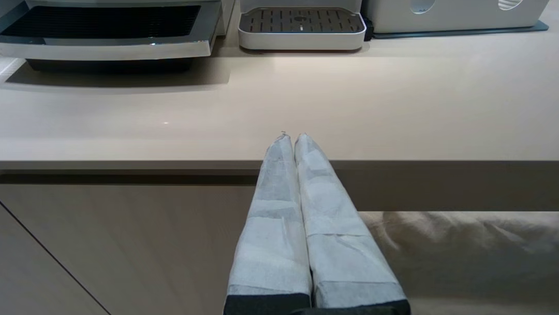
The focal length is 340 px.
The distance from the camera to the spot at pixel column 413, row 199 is 41 centimeters.
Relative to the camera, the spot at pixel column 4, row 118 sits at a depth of 39 centimeters.
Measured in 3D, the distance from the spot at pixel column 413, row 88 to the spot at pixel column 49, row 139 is 45 centimeters.
